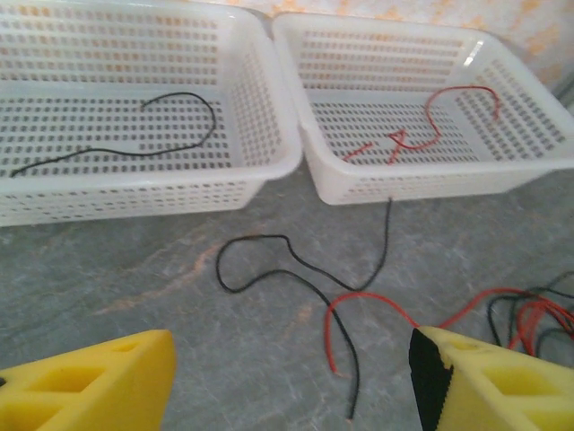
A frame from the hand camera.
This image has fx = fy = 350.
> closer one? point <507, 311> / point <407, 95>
Depth-wise, of point <507, 311> and point <407, 95>, the nearer is point <507, 311>.
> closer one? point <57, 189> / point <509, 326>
Depth-wise, of point <57, 189> and point <509, 326>, the nearer is point <57, 189>.
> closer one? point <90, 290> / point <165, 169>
Depth-wise, of point <90, 290> and point <165, 169>, the nearer is point <90, 290>.
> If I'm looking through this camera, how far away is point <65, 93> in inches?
The range from the camera to point <65, 93> is 16.8in.
